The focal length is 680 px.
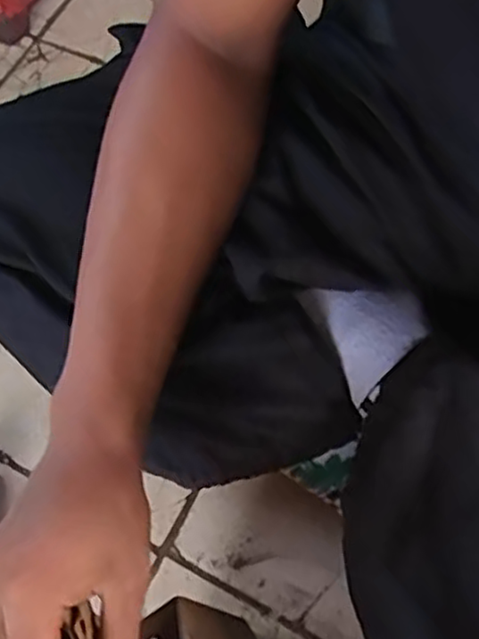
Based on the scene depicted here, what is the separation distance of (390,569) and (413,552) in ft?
0.054

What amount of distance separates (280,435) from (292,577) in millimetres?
135

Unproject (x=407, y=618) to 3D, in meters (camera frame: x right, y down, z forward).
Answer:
(0.093, 0.167, 0.381)

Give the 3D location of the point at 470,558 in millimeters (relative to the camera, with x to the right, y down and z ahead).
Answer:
(129, 134, 385)

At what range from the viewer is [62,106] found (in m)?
0.448

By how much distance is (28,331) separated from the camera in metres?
0.446

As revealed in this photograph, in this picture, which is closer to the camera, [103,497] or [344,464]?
[103,497]

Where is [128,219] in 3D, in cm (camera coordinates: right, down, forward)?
(-6.2, -5.5, 37.1)

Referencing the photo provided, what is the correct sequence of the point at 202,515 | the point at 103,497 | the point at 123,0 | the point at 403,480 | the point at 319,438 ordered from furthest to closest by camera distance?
the point at 123,0
the point at 202,515
the point at 319,438
the point at 403,480
the point at 103,497

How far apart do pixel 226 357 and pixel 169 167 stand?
0.128m

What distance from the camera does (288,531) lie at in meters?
0.533

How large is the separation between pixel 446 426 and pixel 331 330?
10.1 cm

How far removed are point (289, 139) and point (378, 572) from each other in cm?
27.5

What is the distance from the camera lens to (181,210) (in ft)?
1.231

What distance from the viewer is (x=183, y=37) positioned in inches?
14.41

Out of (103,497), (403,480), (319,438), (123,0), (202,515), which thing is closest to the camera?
(103,497)

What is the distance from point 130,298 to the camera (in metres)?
0.362

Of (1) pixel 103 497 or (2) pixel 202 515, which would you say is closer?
(1) pixel 103 497

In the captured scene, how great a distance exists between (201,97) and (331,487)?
0.278 m

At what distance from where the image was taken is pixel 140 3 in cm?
73.6

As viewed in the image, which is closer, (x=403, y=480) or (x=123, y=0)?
(x=403, y=480)

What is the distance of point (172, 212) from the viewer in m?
0.372

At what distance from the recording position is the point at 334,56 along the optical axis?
0.448 metres
